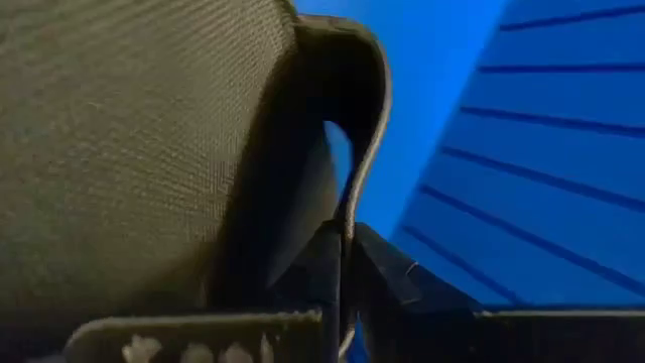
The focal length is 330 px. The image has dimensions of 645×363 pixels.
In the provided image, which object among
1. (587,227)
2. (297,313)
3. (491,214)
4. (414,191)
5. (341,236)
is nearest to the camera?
(297,313)

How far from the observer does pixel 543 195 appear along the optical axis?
0.153 m

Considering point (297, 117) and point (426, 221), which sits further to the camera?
point (426, 221)

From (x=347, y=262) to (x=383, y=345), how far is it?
0.025 meters

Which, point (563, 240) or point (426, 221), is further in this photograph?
point (426, 221)

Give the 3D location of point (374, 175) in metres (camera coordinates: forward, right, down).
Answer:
(0.212, 0.035, -0.002)

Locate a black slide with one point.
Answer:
(151, 151)

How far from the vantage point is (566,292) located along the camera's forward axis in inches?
5.15

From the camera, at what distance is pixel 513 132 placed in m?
0.176

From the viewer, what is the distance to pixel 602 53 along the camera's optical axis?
0.494ft

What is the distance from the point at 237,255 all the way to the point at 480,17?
203 millimetres

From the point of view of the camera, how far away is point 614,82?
143 mm

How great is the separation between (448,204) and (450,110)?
2.54 inches

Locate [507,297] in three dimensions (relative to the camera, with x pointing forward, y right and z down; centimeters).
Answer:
(15.0, 8.6, 5.5)

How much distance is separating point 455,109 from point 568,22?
71 millimetres

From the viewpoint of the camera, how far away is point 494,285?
0.156m

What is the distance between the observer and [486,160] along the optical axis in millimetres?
184

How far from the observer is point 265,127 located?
0.134m
